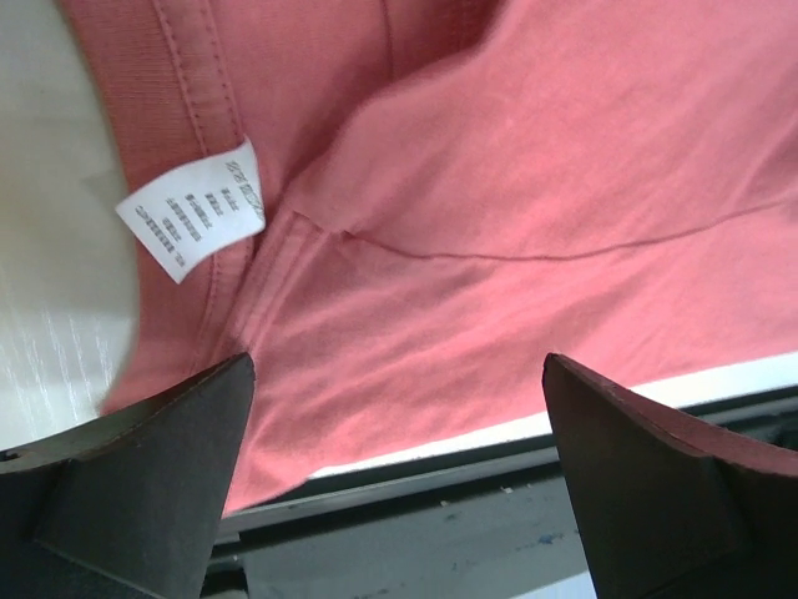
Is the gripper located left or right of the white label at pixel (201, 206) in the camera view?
right
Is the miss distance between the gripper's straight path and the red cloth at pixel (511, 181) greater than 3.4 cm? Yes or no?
yes
